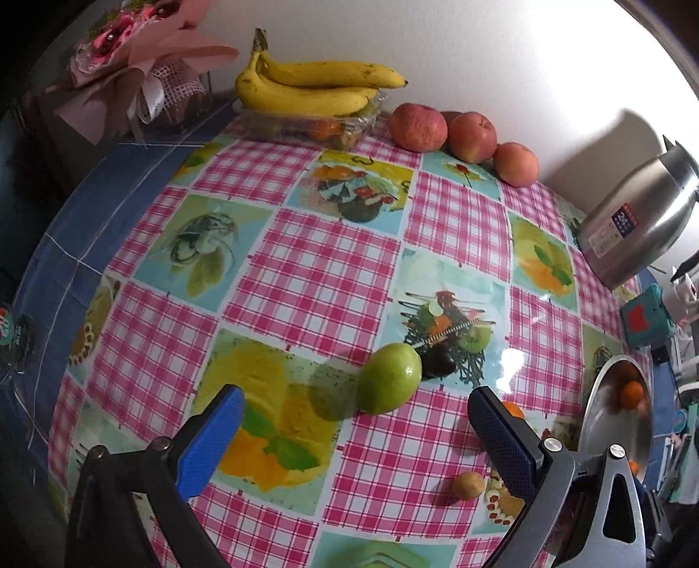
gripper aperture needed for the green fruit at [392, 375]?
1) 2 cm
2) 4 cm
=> 2
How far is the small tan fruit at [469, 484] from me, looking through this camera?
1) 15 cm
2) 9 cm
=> 1
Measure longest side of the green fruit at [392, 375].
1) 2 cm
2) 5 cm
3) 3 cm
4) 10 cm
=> 2
